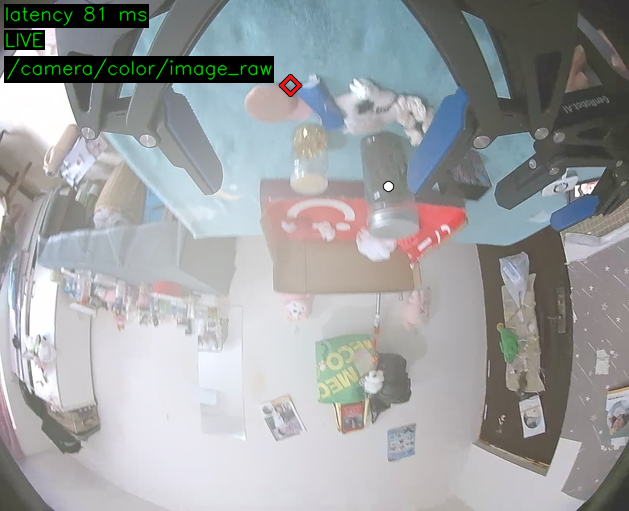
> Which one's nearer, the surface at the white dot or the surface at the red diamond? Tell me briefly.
The surface at the red diamond is closest.
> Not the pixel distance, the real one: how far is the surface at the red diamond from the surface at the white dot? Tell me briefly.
Around 150 mm.
